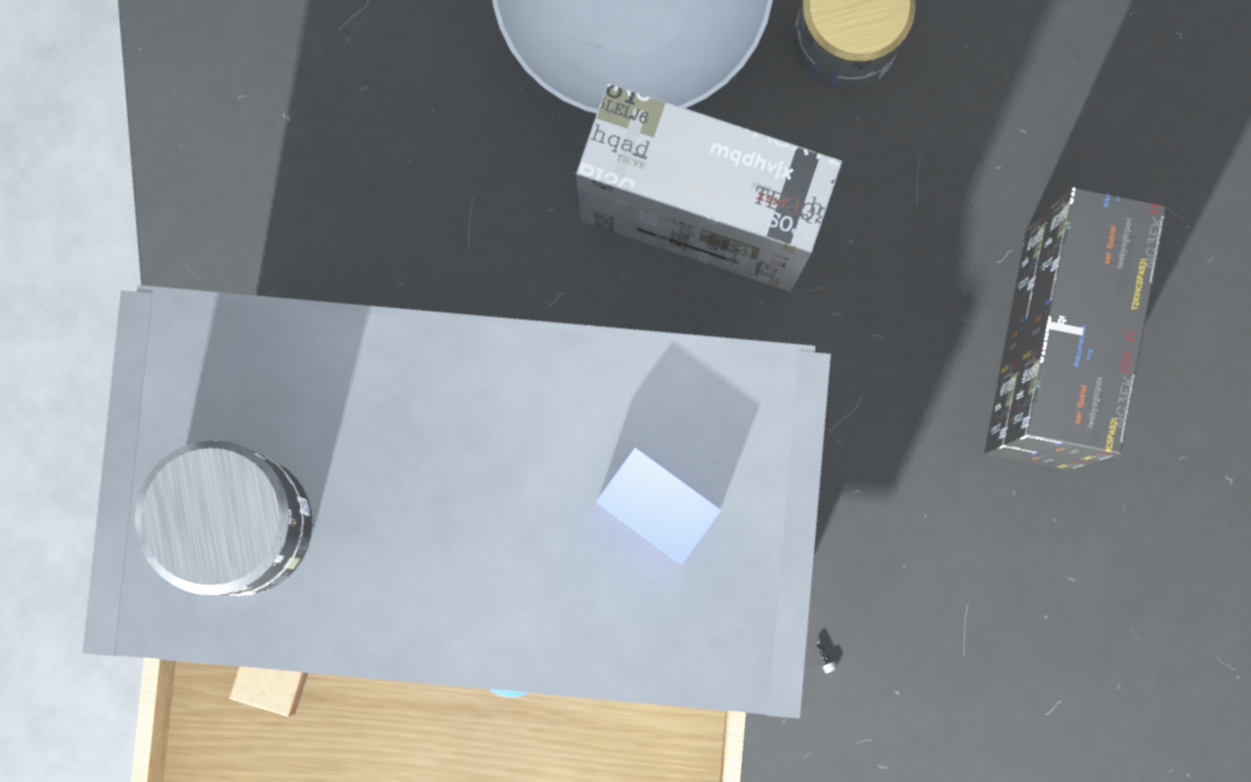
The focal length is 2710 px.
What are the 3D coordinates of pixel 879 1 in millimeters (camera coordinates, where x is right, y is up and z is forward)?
(167, 257, 1789)

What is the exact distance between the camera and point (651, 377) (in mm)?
1416

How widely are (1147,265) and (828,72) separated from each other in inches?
11.17

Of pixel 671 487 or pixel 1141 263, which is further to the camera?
pixel 1141 263

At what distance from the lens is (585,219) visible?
73.58 inches

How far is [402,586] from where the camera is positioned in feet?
4.62

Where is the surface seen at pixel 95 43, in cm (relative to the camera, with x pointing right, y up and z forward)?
(-53.0, 34.7, 271.2)

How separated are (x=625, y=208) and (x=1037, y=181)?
31.8 centimetres

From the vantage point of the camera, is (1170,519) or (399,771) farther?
(1170,519)

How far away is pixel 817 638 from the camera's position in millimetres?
1864

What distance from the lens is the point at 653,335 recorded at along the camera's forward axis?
4.652 feet

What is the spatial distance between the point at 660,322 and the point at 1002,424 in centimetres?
24.9

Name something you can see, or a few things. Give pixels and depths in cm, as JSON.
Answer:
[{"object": "bolt", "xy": [829, 664], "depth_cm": 185.3}, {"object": "block", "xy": [658, 506], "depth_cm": 139.0}]

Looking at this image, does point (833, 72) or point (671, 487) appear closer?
point (671, 487)

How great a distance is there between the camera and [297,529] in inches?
52.85

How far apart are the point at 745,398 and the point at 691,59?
0.52 m

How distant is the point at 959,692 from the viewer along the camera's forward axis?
1861 mm

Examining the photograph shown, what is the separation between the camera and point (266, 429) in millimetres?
1414
